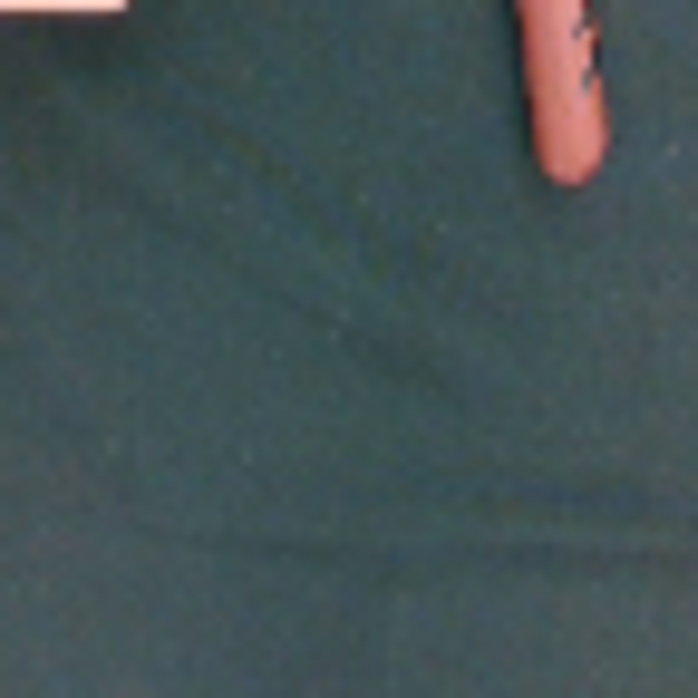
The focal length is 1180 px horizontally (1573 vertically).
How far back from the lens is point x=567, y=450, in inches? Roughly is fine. 15
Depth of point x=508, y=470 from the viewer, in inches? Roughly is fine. 15
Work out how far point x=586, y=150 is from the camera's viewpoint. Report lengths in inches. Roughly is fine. 13
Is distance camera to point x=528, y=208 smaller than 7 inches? nope
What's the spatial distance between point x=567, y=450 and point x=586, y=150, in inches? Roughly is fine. 3
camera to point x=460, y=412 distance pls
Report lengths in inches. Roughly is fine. 15
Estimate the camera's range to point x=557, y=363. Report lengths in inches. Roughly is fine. 15
